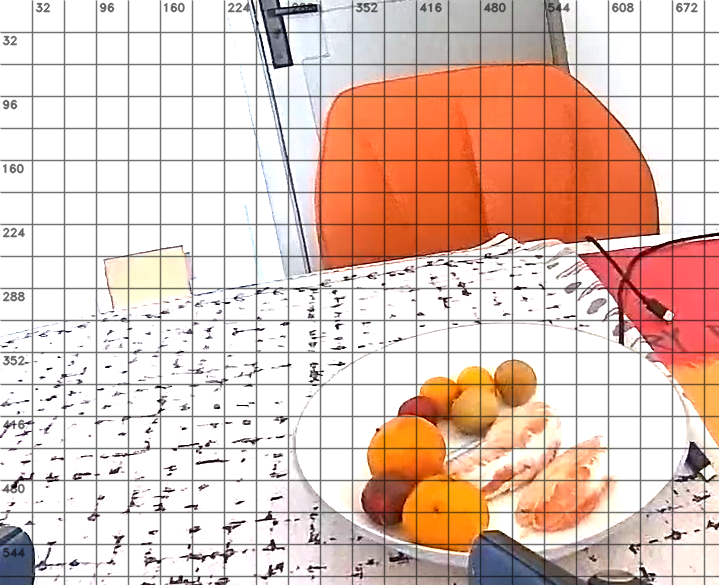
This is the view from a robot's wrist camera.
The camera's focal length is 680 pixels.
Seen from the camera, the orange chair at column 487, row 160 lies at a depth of 36.6 inches.
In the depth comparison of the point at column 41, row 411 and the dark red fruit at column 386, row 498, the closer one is the dark red fruit at column 386, row 498.
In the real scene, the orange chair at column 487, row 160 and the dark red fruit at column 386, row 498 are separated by 27.6 inches, point to point.
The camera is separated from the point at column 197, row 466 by 15.7 inches.
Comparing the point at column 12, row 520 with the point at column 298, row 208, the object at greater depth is the point at column 298, row 208.
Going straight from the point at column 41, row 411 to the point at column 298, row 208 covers 55.8 inches.
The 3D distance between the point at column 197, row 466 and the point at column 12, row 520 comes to 4.9 inches.
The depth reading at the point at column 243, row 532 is 13.2 inches.
